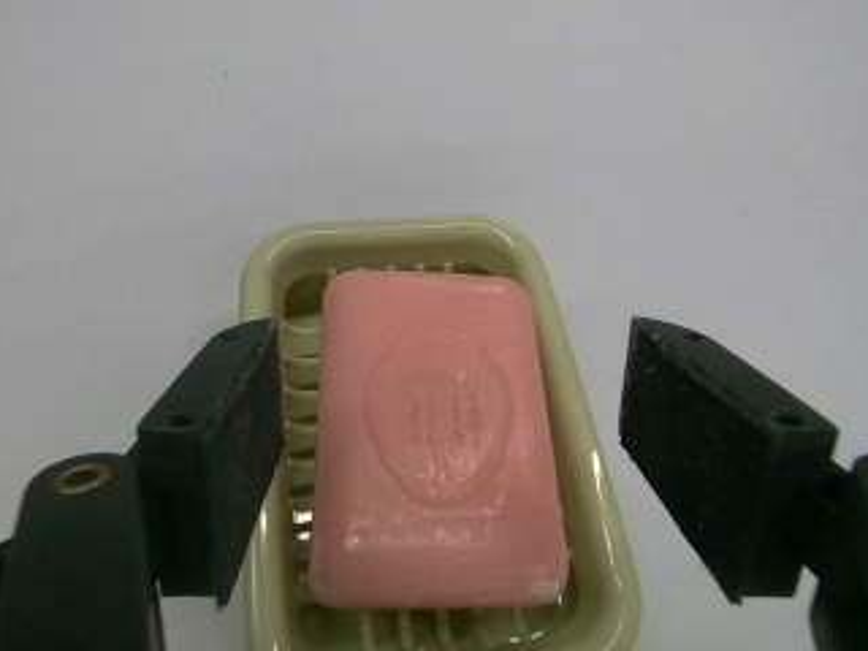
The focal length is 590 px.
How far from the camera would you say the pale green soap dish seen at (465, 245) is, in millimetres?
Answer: 176 millimetres.
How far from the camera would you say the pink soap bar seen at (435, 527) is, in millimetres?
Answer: 120 millimetres.
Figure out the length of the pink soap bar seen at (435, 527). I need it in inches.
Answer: 3.0 inches.
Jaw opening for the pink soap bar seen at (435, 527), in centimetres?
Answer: 5.2 centimetres.
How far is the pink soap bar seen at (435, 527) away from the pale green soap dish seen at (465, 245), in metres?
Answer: 0.087 metres.
